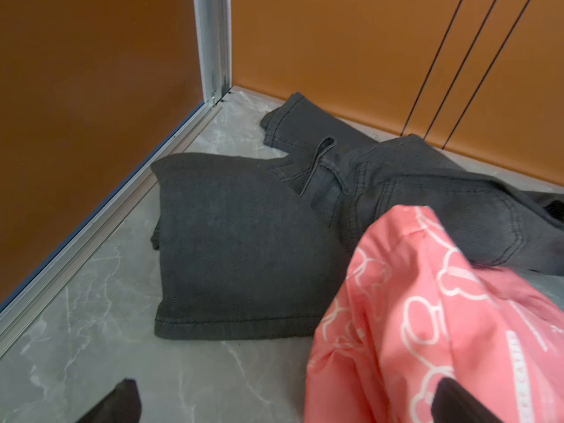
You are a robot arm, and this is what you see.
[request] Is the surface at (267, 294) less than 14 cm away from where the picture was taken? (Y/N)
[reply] N
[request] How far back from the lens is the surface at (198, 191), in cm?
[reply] 25 cm
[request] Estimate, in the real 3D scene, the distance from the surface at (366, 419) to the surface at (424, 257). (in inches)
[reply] 4 in
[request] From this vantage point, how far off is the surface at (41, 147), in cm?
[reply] 29 cm
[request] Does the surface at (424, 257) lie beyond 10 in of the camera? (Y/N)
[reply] N
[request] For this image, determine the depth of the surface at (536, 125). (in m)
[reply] 0.44 m
